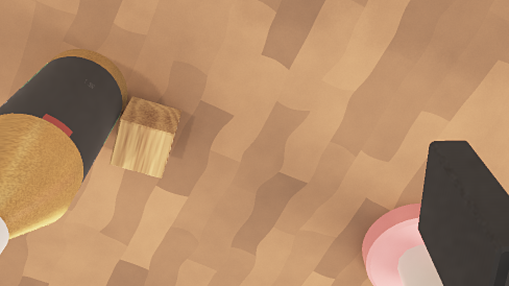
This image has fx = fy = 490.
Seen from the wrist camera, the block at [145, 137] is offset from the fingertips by 5.6 cm to the left.
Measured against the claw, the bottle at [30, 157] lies left.
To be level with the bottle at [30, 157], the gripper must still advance 11.5 cm.
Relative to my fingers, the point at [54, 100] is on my left.
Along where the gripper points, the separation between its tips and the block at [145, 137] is 20.1 cm.
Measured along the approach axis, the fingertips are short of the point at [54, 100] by 16.1 cm.
